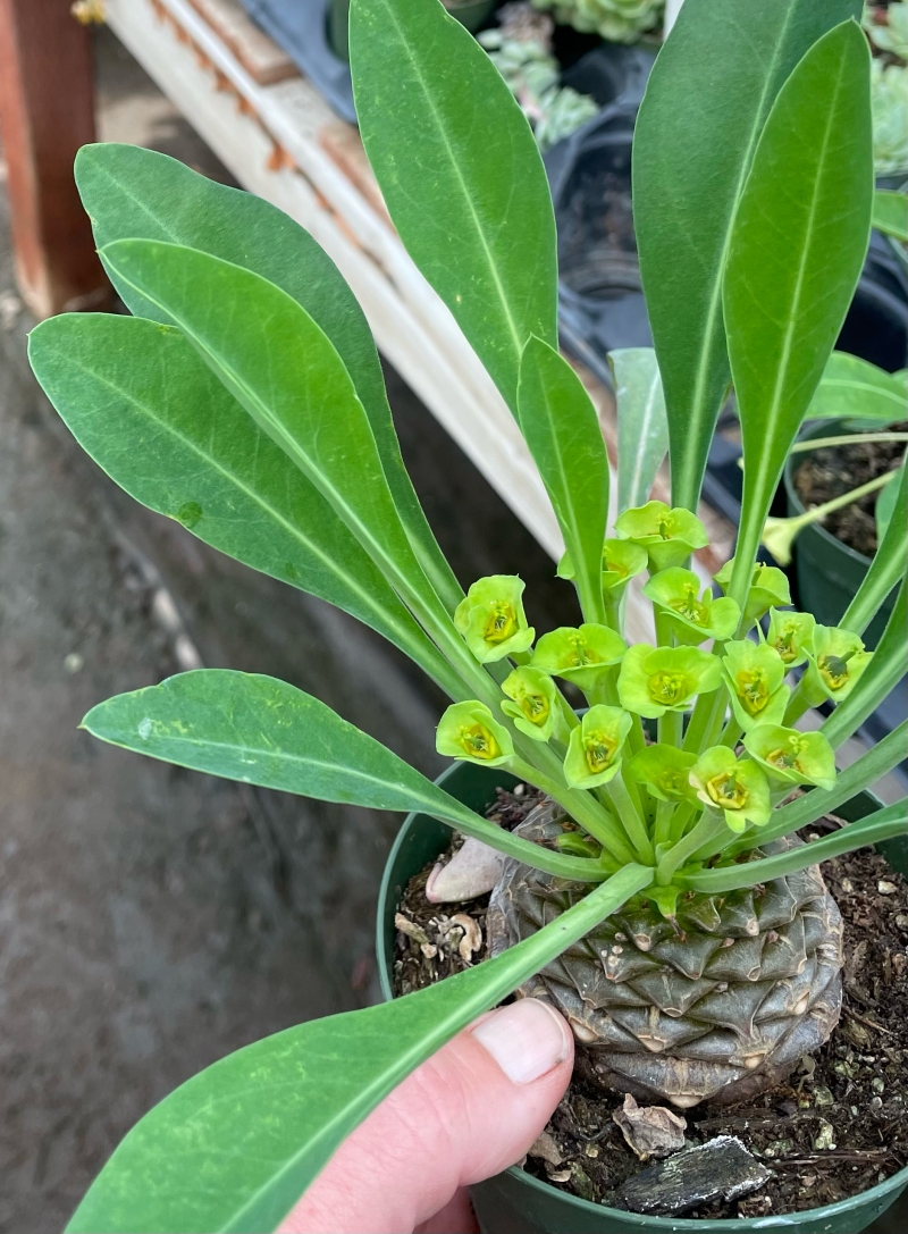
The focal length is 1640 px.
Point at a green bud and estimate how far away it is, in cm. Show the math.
Position in the image: (665, 678)
Endpoints: (619, 688), (721, 668)
Size in the image = sqrt((721 - 619)^2 + (688 - 668)^2) = 104 px
Real size: about 1.6 cm
Distance = focal length * real size / size in the image = 1640 * 1.6 / 104 = 25.2 cm
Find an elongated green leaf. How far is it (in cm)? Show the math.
Position in the image: (797, 258)
Endpoints: (738, 598), (847, 22)
Size in the image = sqrt((847 - 738)^2 + (598 - 22)^2) = 586 px
Real size: about 9.4 cm
Distance = focal length * real size / size in the image = 1640 * 9.4 / 586 = 26.3 cm
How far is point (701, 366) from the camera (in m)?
0.297
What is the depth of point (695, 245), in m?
0.291
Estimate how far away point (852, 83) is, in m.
0.244
